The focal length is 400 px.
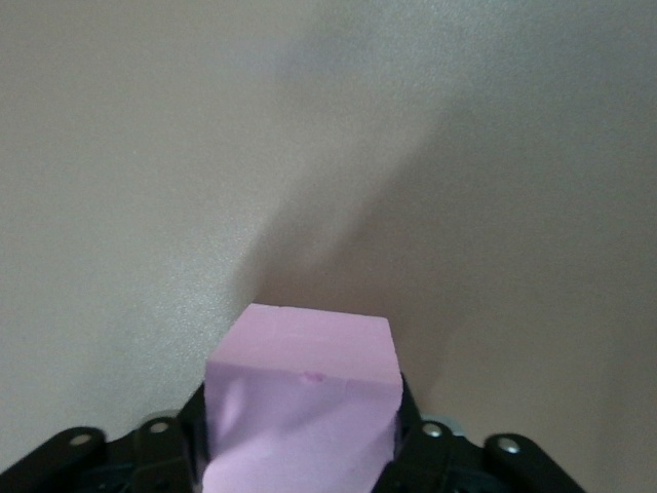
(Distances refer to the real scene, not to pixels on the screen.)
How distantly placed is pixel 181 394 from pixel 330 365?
0.332 ft

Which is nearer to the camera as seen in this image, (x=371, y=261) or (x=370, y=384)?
(x=370, y=384)

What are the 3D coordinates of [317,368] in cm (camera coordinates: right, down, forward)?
(-0.4, 3.7, 12.5)

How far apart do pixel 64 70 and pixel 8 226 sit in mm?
75

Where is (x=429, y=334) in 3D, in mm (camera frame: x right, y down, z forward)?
(44, 38, 179)

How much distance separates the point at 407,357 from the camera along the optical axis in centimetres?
18.2

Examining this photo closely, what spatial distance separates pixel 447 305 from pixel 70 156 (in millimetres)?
178

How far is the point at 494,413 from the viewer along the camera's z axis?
0.18m

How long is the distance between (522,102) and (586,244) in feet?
0.22

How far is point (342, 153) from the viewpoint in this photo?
0.547 feet

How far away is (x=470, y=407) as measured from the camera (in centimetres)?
18.5

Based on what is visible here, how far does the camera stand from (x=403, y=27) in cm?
15.6

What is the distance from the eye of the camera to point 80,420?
0.20 m

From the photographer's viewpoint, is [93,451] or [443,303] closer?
[93,451]

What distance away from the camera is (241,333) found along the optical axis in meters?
0.14

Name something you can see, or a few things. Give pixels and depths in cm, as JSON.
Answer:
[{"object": "pink block", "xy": [303, 412], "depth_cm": 12.3}]

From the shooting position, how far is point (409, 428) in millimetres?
117
